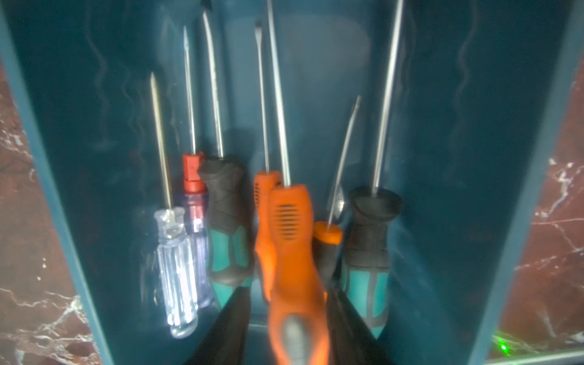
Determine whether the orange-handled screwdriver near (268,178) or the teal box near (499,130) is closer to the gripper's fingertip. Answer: When the orange-handled screwdriver near (268,178) and the teal box near (499,130) are compared by distance to the fingertips, the closer is the orange-handled screwdriver.
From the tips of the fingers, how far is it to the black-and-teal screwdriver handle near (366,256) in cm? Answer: From the end effector fingertips to the black-and-teal screwdriver handle near (366,256) it is 5.1 centimeters.
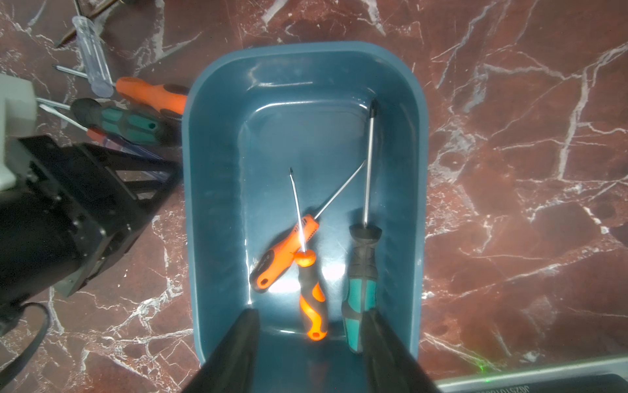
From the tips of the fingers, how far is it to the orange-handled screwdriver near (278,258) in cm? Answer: From the end effector fingertips to the orange-handled screwdriver near (278,258) it is 10.8 centimeters.
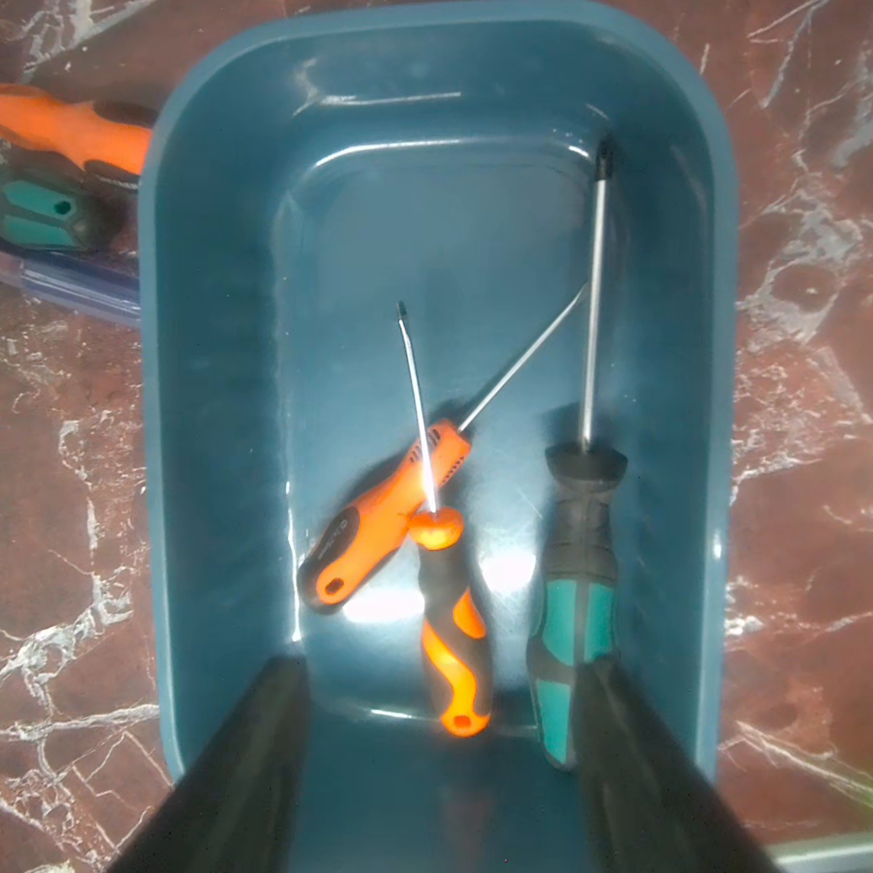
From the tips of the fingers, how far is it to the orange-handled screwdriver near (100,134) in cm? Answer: From the end effector fingertips to the orange-handled screwdriver near (100,134) it is 20.9 centimeters.
